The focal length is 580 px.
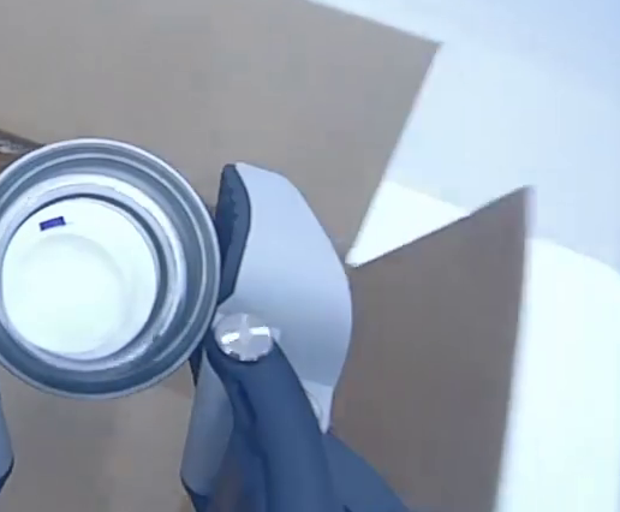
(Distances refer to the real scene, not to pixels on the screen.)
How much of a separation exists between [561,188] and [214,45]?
51.31 inches

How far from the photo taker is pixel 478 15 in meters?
1.601

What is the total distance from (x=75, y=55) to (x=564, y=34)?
164.6cm

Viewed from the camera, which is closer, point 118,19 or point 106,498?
point 118,19

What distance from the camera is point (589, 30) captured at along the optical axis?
1.713m

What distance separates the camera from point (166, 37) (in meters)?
0.299

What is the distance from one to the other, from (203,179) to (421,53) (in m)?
0.135

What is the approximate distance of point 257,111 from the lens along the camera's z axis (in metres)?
0.314

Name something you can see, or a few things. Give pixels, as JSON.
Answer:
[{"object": "can", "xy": [91, 273]}]

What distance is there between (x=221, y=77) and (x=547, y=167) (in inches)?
51.10

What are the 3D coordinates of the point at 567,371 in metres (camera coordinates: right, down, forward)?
(0.197, 0.096, 0.557)

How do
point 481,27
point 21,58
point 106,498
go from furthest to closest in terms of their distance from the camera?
point 481,27 → point 106,498 → point 21,58

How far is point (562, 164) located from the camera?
4.919 feet

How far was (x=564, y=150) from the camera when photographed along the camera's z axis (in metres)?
1.517

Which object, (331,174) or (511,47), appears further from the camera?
(511,47)

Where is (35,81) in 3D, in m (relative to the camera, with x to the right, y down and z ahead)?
(-0.150, -0.092, 0.290)

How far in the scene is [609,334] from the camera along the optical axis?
1.913 feet

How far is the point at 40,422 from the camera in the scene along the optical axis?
386 millimetres
